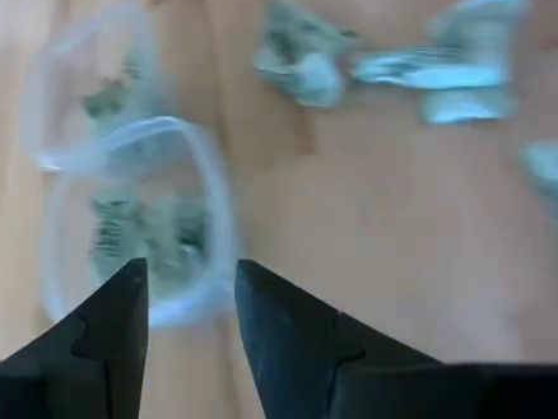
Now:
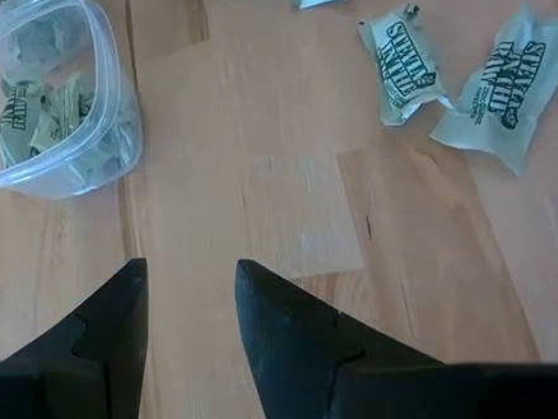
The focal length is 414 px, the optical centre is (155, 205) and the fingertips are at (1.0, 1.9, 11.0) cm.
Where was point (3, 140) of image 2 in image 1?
[97, 270]
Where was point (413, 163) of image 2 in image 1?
out of view
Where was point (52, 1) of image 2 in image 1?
[153, 127]
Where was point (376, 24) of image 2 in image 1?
[542, 151]
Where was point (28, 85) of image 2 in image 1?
[121, 206]
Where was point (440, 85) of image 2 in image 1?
out of view
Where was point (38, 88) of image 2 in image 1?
[132, 209]
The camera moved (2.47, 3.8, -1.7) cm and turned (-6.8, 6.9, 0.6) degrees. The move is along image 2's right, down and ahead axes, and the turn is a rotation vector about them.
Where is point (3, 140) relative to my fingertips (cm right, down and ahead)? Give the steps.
Match in image 1: (97, 270)
Lens distortion: small
Corrected for the turn = (97, 270) rotated by (6.8, -6.9, -0.6) degrees = (46, 222)
Shift in y = 222 − 140 = 82 px
Pixels from centre = 222 − 205 = 17 px
Depth = (focal length × move down − pixels from centre × move ahead) / shift = (414 × 3.8 − 17 × (-1.7)) / 82 = (1573.2 − (-28.9)) / 82 = 1602.1 / 82 = 19.5 cm
Right of the camera = (x − centre x) × depth / focal length = (3 − 155) × 19.5 / 414 = -7.2 cm
Down from the camera = (y − centre y) × depth / focal length = (140 − 205) × 19.5 / 414 = -3.1 cm
From the fingertips = (right, down, depth) − fingertips = (-7.2, -3.1, 19.5) − (1.0, 1.9, 11.0) = (-8.2, -5.0, 8.5) cm
If I closed now, would that point be between the fingertips? no
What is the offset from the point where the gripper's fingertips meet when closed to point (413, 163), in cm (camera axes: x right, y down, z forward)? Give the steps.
Match in image 1: out of view, so can't triangulate
Depth ≈ 16.0 cm
Right of the camera = (x − centre x) × depth / focal length = (413 − 155) × 16.0 / 414 = 10.0 cm
Down from the camera = (y − centre y) × depth / focal length = (163 − 205) × 16.0 / 414 = -1.6 cm
From the fingertips = (right, down, depth) − fingertips = (10.0, -1.6, 16.0) − (1.0, 1.9, 11.0) = (9.0, -3.5, 5.0) cm
If I closed now, would that point be between the fingertips? no
